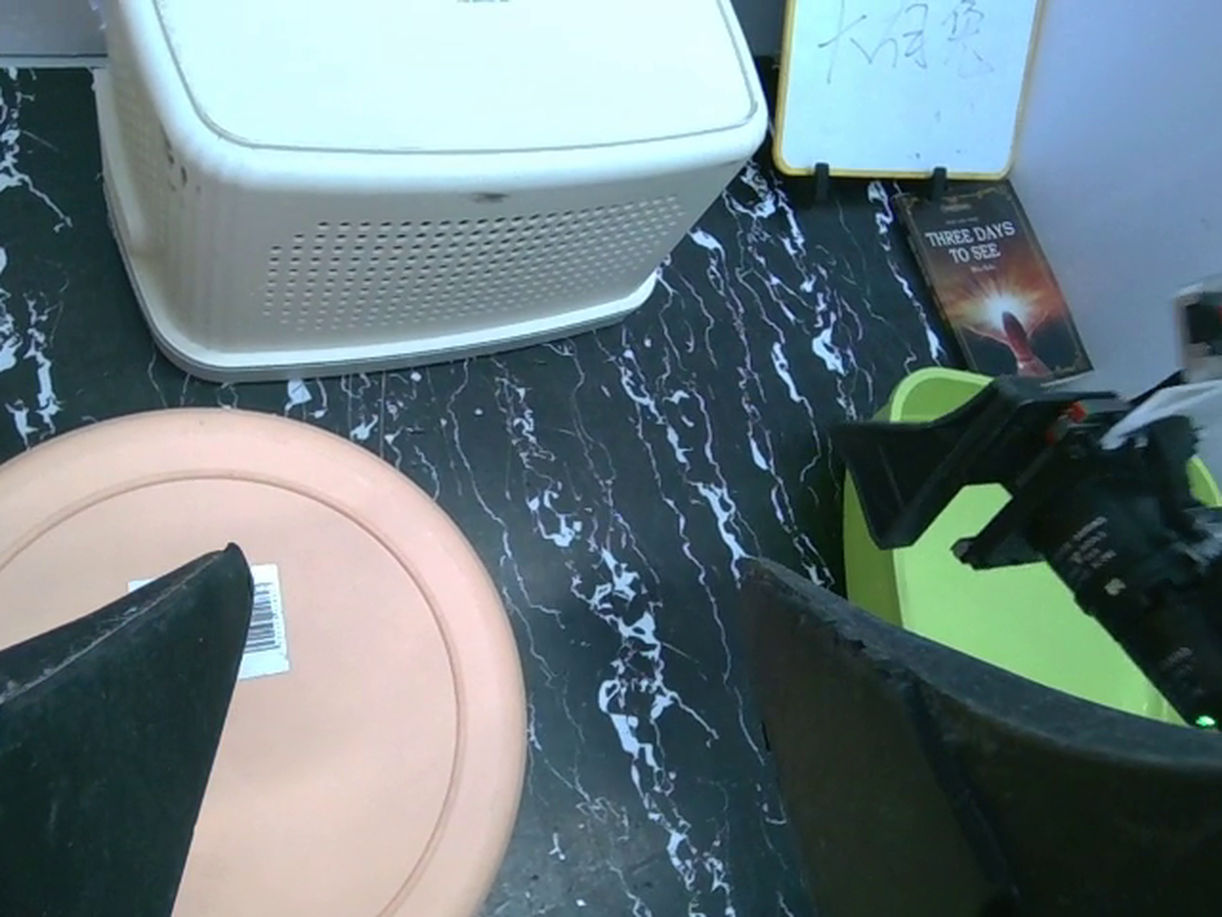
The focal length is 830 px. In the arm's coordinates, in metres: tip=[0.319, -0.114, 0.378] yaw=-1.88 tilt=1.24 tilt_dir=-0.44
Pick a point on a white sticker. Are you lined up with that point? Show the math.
White sticker: pixel (264, 660)
Where the gripper would land if lowered vertically: (357, 651)
Gap right in the image ~ -0.027 m
Gap up in the image ~ -0.004 m
Image right, in the arm's axes = (cos(yaw), sin(yaw)) = (cos(-1.88), sin(-1.88)) = (-0.304, -0.953)
Image up, in the arm's axes = (-sin(yaw), cos(yaw)) = (0.953, -0.304)
Move = gap right * image right + gap up * image up = -0.027 * (-0.304, -0.953) + (-0.004) * (0.953, -0.304) = (0.004, 0.027) m
Target = tip + move = (0.319, -0.114) + (0.004, 0.027) = (0.323, -0.087) m
Distance to move = sqrt(0.004**2 + 0.027**2) = 0.027 m
Lined up (within 0.02 m)? 0.027 >= 0.02, so no
